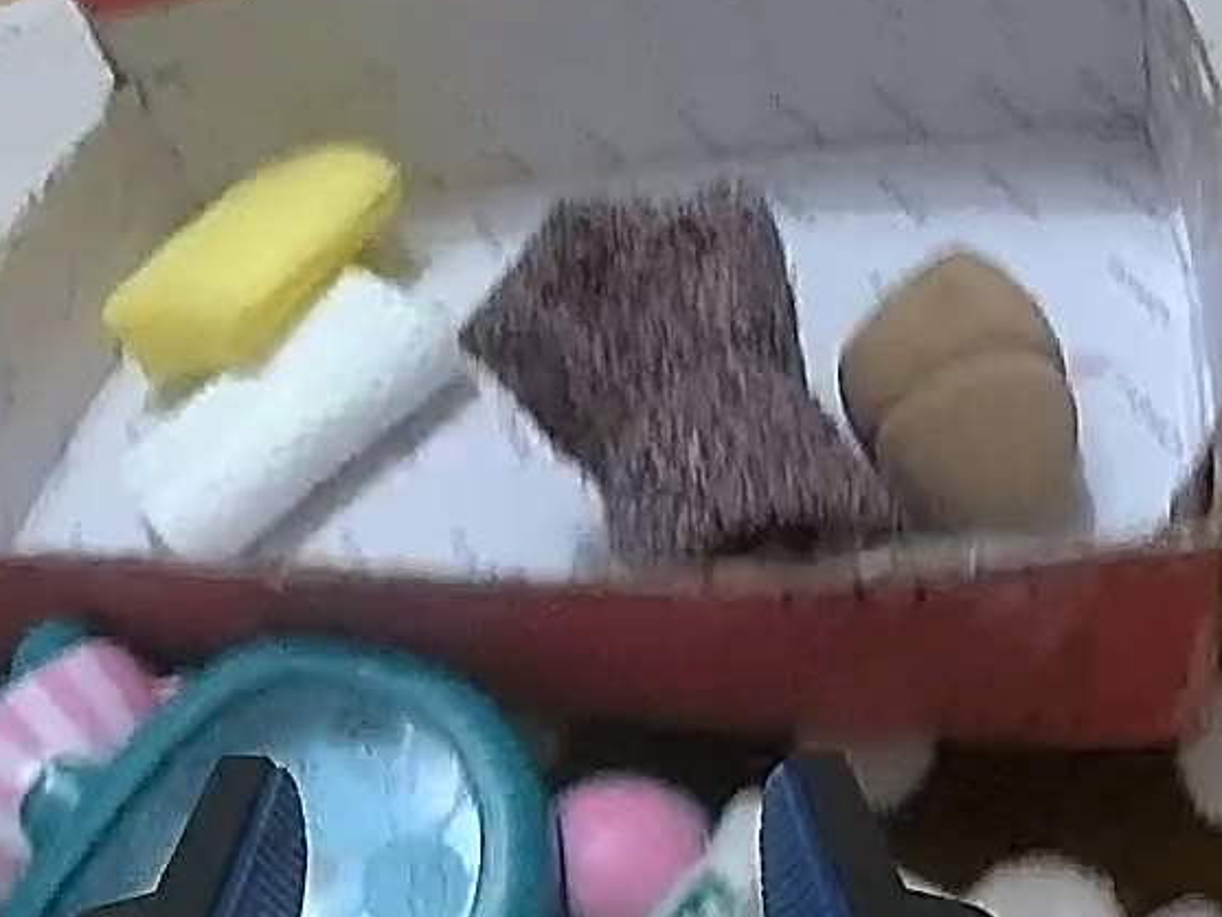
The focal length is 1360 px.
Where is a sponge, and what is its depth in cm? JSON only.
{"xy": [251, 262], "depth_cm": 31.5}
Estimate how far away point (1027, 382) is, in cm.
21.2
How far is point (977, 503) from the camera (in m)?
0.211
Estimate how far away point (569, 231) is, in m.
0.212
